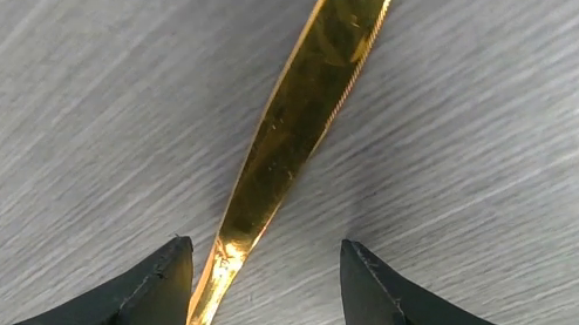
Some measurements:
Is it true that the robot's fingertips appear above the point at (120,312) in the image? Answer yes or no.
yes
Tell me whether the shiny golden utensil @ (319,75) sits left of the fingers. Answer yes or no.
no
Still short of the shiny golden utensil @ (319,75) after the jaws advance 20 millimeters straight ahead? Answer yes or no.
yes
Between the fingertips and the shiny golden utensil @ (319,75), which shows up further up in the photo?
the shiny golden utensil @ (319,75)
